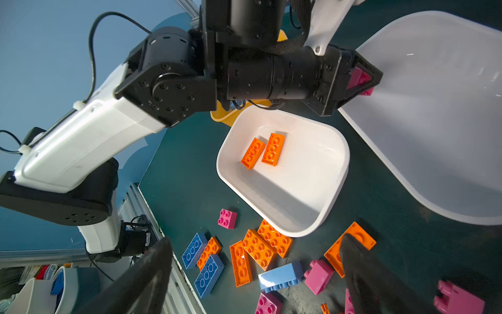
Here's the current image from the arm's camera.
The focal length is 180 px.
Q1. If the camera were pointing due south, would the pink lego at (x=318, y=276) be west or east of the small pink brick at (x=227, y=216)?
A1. west

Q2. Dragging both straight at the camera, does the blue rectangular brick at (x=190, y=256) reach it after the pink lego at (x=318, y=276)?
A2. yes

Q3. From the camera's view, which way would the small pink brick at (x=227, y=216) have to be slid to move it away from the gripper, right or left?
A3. left

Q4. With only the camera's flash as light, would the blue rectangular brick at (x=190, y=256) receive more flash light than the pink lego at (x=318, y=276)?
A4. no

